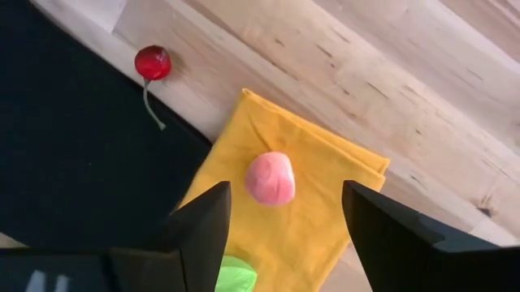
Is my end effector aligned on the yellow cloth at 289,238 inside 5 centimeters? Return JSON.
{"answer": false}
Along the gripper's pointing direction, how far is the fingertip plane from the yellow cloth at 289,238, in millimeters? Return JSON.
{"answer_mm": 58}
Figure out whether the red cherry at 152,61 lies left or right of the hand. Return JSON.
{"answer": "left"}
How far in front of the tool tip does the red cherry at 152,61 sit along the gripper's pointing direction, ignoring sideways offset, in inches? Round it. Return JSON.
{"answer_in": 3}
